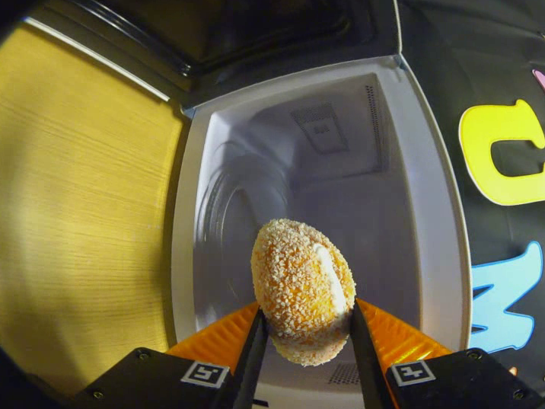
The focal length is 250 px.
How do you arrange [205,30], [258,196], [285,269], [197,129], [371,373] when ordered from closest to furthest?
1. [371,373]
2. [285,269]
3. [205,30]
4. [197,129]
5. [258,196]

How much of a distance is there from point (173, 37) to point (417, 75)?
0.574 meters

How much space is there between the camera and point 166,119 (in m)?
0.232

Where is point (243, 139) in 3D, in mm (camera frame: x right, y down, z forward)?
(-34, -84, 272)

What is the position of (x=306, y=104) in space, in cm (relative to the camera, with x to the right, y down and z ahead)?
(3.3, -11.9, 23.5)

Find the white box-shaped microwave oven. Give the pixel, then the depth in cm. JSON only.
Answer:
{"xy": [443, 244], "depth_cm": 10.7}

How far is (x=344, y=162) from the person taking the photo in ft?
1.222

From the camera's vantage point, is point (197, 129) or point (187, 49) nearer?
point (187, 49)

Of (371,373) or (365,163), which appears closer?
(371,373)

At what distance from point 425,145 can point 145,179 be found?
9.07 inches

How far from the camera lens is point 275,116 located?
0.255 meters

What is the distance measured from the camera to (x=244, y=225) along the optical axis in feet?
0.862

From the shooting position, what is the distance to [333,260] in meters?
0.123

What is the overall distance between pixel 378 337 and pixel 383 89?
0.189m

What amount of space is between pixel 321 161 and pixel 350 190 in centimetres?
7.8

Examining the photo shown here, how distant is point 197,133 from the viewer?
0.235 metres

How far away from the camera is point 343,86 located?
19.4cm

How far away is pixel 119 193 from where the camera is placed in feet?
0.589

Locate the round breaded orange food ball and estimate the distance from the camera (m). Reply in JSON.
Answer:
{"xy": [302, 290], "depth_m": 0.113}
